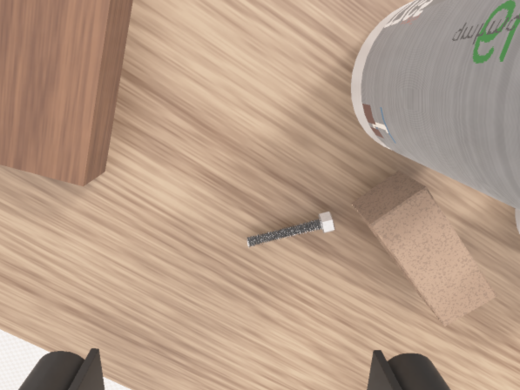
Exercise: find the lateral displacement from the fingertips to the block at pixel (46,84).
left: 7.3 centimeters

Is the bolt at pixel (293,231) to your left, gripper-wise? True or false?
false

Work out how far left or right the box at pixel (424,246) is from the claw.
right: 8.1 centimeters

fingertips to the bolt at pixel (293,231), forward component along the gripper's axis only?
about 9.7 centimeters

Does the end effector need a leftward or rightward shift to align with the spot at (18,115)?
left

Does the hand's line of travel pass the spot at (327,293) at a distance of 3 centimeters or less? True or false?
false

